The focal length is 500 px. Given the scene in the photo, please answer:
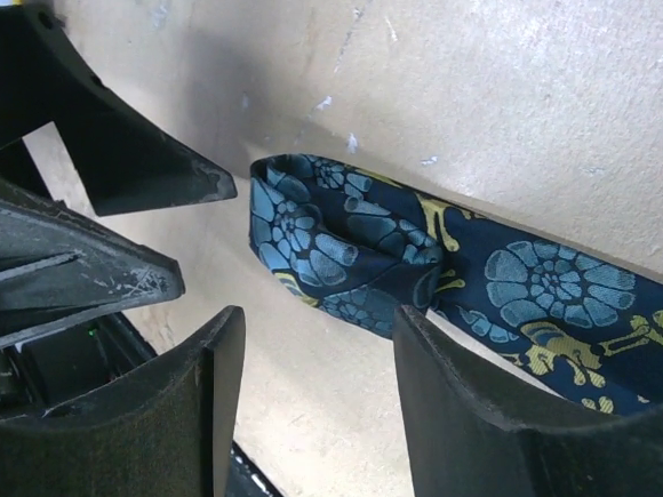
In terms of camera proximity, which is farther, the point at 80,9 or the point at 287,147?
the point at 80,9

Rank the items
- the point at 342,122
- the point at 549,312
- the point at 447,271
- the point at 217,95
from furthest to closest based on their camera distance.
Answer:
the point at 217,95, the point at 342,122, the point at 447,271, the point at 549,312

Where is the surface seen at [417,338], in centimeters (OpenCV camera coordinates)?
(2.0, 2.1, 11.3)

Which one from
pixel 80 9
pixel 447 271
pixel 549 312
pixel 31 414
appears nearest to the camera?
pixel 549 312

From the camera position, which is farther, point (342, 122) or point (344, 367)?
point (344, 367)

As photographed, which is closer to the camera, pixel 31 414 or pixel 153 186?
pixel 153 186

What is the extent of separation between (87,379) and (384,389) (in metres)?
0.300

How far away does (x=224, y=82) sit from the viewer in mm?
250

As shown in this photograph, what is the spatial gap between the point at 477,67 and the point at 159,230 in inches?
9.76

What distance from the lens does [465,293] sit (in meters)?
0.170

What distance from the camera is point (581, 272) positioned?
14.1 centimetres

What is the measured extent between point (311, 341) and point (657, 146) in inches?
6.69

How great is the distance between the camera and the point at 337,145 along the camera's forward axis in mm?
208

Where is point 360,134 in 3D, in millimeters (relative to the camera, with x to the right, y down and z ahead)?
(11, -45, 198)

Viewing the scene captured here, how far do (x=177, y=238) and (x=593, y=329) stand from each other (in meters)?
0.255

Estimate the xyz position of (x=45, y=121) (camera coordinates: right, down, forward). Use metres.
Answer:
(-0.133, -0.059, 0.228)

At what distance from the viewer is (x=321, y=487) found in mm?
277

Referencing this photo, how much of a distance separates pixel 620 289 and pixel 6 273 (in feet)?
0.609

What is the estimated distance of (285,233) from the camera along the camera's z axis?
0.594ft

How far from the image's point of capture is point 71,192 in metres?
0.413

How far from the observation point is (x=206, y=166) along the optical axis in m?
0.237

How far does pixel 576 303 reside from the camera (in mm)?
142
